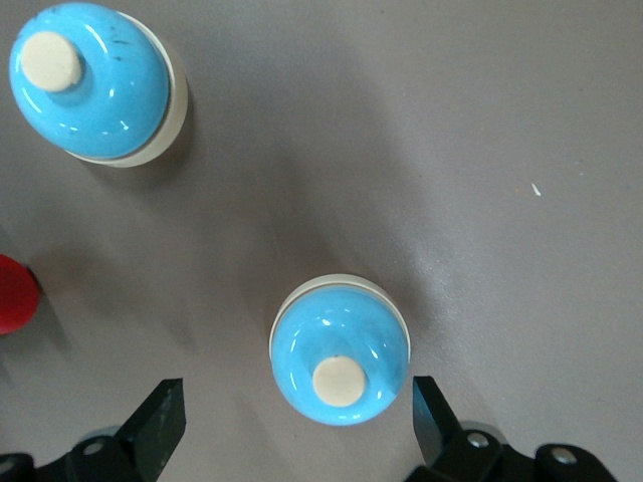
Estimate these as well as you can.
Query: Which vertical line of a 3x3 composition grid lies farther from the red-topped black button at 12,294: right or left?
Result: Right
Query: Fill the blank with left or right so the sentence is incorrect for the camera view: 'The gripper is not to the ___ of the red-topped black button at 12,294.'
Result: Right
